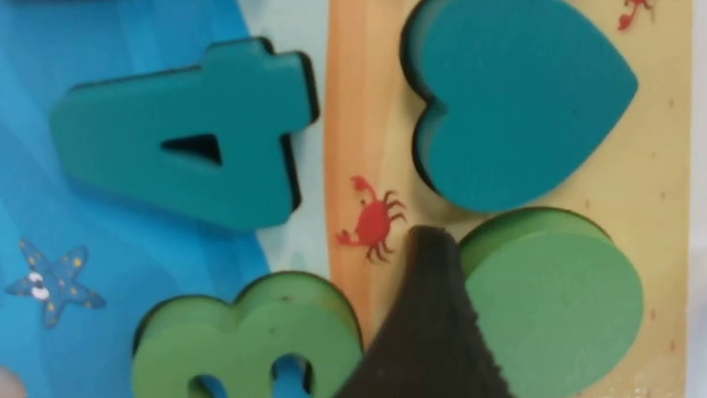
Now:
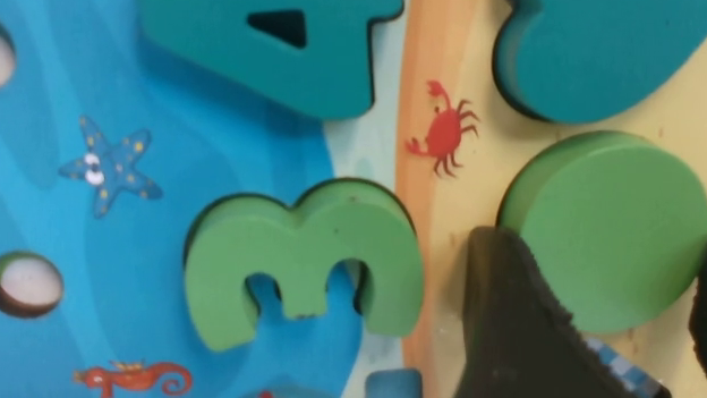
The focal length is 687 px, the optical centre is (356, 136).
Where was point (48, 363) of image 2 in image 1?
out of view
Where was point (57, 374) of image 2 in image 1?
out of view
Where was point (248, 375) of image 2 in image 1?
out of view
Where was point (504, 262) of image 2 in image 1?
on the gripper
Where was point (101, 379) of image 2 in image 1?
out of view
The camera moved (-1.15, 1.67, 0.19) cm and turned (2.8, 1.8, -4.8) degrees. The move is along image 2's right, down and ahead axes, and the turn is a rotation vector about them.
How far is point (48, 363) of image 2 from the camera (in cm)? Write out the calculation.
Match in image 1: out of view, so can't triangulate
Depth ≈ 12.5 cm
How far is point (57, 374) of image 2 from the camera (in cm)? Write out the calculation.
Match in image 1: out of view, so can't triangulate
Depth ≈ 12.5 cm
